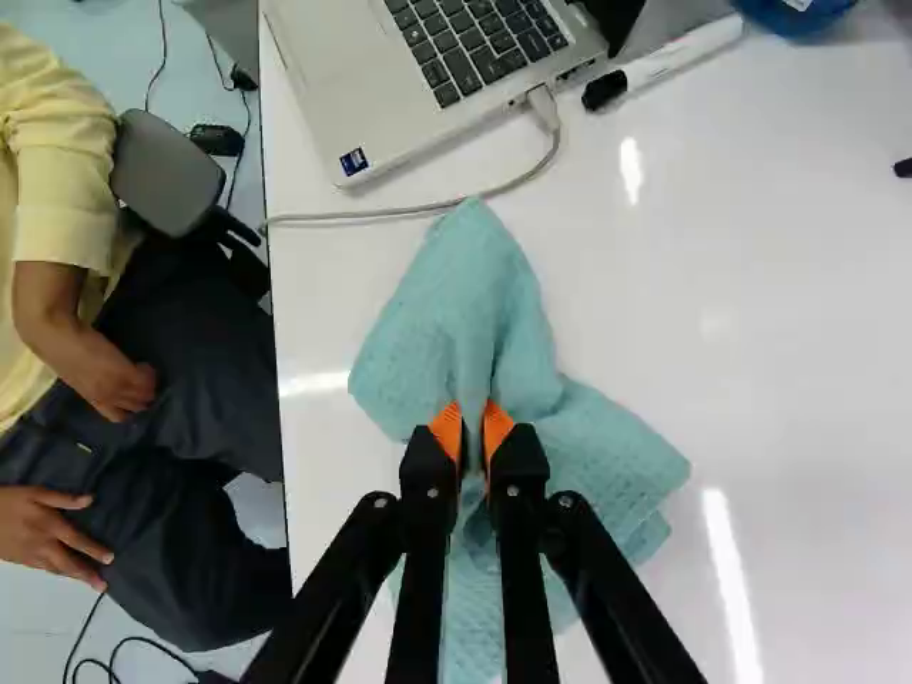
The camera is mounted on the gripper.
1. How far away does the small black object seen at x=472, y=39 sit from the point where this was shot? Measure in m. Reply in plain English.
I'd estimate 0.246 m.
